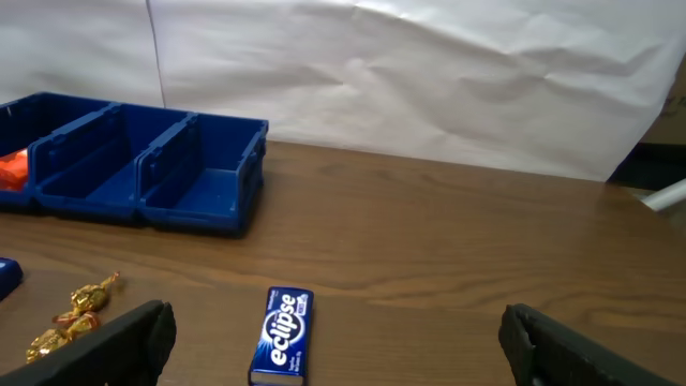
**Suppose the blue tray at (165, 169) moved straight down the image without any sideways drift. Would it end up in the left half of the frame?**
yes

**Would a gripper starting at the right edge of the image have less or more risk of hitting the blue tray at (165, 169) than one at the left edge?**
less

**Which sideways error, right or left from the camera's view, does the blue pack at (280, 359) have when the gripper is the reference?**
left

